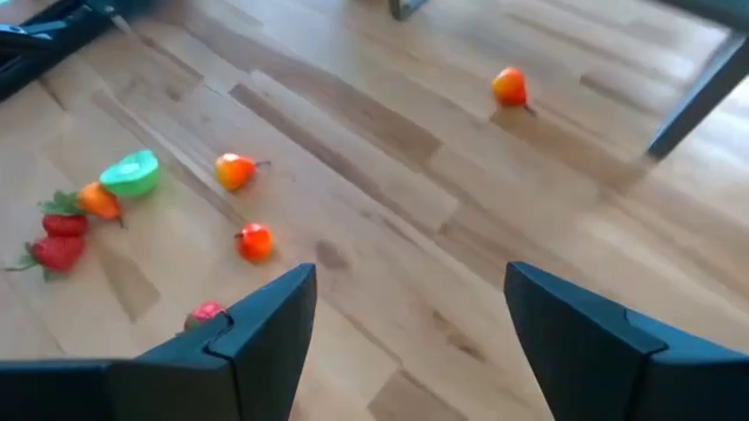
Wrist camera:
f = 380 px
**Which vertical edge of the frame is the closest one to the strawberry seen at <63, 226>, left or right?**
Left.

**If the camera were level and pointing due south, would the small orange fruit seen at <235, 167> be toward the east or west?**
East.

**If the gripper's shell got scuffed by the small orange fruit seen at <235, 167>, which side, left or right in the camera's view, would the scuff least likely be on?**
Right.

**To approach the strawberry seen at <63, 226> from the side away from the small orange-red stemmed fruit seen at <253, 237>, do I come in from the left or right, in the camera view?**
Left.

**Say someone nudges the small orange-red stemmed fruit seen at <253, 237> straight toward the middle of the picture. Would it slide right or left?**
Right.

